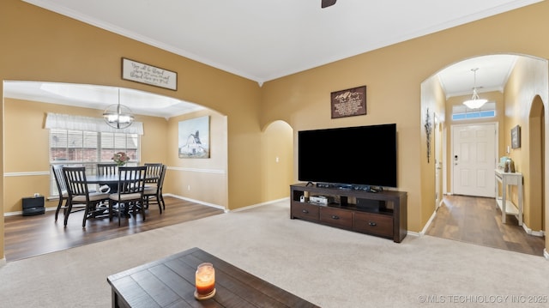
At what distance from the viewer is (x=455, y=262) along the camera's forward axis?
2.62 metres

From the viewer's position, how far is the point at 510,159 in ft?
15.1

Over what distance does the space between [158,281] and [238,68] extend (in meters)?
4.23

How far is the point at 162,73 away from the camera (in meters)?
3.84

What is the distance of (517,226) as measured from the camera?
3.85 m

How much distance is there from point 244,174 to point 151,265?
3.56 metres

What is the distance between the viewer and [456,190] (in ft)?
22.8

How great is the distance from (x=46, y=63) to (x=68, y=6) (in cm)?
74

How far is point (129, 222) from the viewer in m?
4.27

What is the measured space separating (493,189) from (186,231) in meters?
7.73

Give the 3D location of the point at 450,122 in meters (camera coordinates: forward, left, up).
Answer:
(7.03, -5.20, 0.94)

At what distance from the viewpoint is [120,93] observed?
18.0ft

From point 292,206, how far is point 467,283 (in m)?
2.67

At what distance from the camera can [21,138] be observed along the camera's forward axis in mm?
5043

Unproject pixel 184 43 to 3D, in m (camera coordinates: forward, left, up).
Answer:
(3.80, 1.43, 1.77)

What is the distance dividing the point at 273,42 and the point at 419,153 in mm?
2782

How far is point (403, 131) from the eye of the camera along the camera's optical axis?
3.60 meters

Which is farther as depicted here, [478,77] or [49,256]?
[478,77]

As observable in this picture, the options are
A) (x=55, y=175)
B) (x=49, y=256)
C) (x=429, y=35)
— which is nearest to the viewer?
(x=49, y=256)

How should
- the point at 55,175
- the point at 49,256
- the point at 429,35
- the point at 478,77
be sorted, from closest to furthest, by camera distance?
the point at 49,256 → the point at 429,35 → the point at 55,175 → the point at 478,77

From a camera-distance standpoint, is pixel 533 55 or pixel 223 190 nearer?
pixel 533 55

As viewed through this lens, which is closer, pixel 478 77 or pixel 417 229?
pixel 417 229

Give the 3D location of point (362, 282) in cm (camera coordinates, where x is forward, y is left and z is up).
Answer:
(224, -83, -121)
